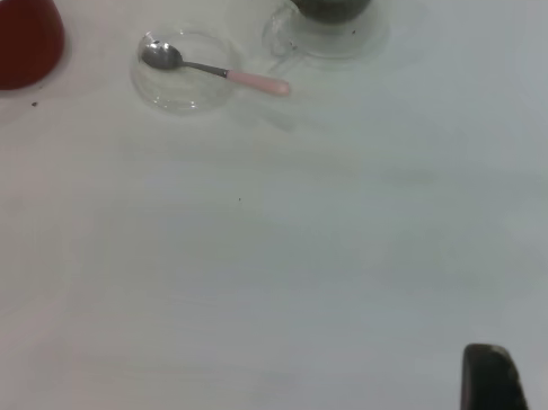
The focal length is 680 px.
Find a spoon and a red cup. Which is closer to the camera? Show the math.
Spoon: at (159, 55), depth: about 57.5 cm
Red cup: at (31, 25), depth: about 51.6 cm
Depths: 51.6 < 57.5
Closer: red cup
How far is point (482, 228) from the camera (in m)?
0.521
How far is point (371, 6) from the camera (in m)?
0.625
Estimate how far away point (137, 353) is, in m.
0.458
